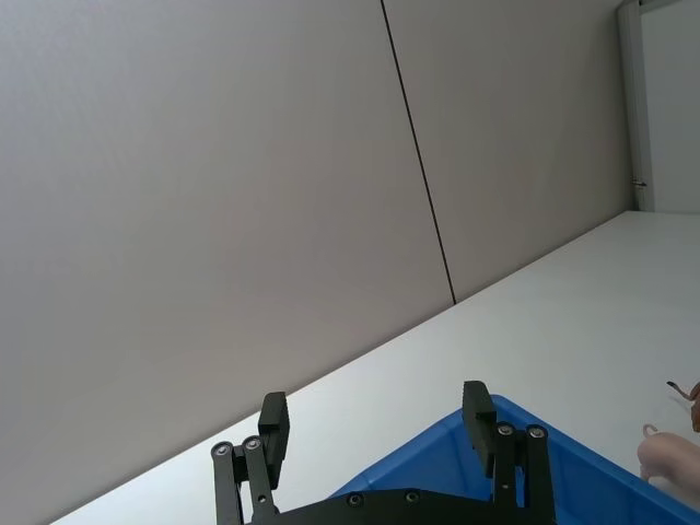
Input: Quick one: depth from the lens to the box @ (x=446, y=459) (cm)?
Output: 31.9 cm or so.
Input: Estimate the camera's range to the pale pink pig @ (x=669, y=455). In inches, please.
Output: Around 11.1 in.
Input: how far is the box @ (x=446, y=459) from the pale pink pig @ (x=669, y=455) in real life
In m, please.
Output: They're about 0.145 m apart.
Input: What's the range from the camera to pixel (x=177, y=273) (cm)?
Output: 47.6 cm, roughly.
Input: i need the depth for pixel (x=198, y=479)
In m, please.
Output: 0.445 m or so.
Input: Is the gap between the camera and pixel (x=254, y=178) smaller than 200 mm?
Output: No
